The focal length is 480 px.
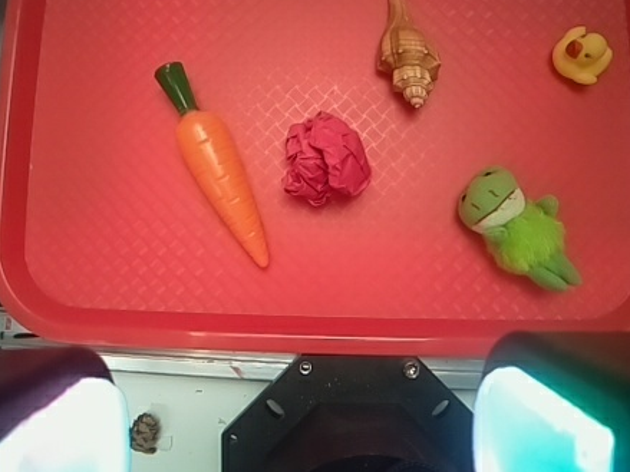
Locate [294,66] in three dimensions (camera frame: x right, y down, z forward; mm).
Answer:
(-12, -105, 289)

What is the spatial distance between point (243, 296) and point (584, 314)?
0.666 feet

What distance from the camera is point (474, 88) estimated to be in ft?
0.951

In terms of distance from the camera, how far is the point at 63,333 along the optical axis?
26.6 centimetres

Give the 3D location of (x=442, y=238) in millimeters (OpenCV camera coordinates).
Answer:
(76, 2, 286)

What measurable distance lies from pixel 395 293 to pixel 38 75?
0.266 metres

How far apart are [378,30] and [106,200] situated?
7.86 inches

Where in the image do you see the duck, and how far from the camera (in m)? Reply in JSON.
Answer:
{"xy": [581, 55], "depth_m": 0.279}

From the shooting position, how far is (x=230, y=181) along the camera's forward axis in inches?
10.66

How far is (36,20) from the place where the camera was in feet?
0.937

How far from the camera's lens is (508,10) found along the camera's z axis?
0.293 meters

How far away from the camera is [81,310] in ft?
0.913

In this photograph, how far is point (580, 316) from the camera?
284mm

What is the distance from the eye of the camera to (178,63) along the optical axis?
27.5 centimetres

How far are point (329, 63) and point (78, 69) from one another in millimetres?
161

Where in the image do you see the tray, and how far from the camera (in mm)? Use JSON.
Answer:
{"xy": [109, 271], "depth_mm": 282}
